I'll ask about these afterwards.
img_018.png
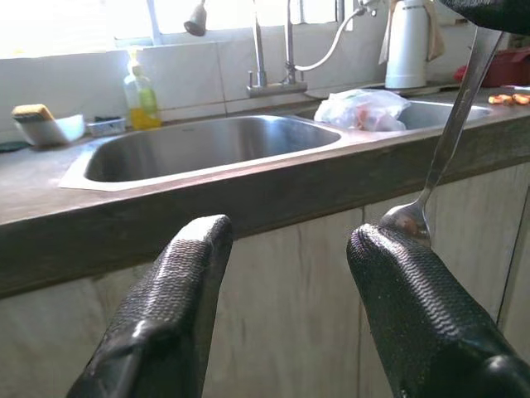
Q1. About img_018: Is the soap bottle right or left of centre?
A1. Left

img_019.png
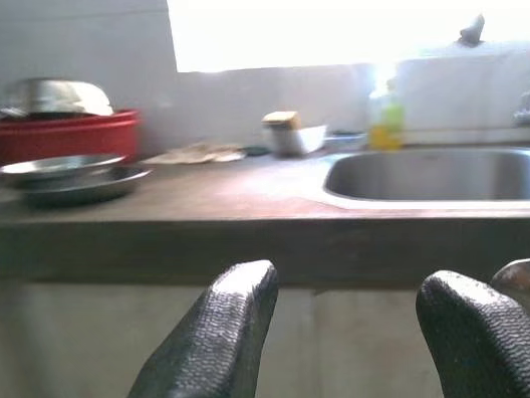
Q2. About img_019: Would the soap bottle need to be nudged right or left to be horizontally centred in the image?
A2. Left

